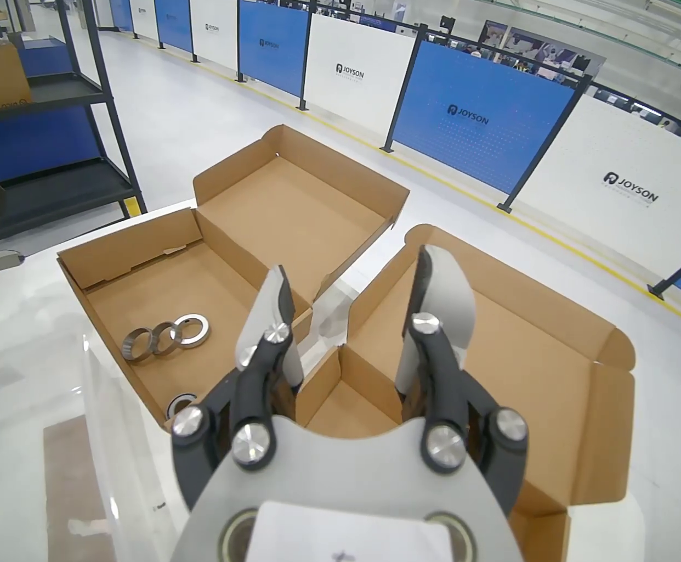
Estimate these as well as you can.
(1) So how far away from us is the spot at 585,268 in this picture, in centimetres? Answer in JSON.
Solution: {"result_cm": 206.2}
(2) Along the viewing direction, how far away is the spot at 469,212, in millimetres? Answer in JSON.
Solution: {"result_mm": 2359}
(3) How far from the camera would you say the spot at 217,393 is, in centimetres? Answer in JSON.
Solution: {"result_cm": 7.8}
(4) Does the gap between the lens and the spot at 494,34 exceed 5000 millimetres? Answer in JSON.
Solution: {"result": false}
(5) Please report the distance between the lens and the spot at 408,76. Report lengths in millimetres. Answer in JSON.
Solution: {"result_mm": 2424}
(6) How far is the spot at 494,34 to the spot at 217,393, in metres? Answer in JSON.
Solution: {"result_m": 4.053}
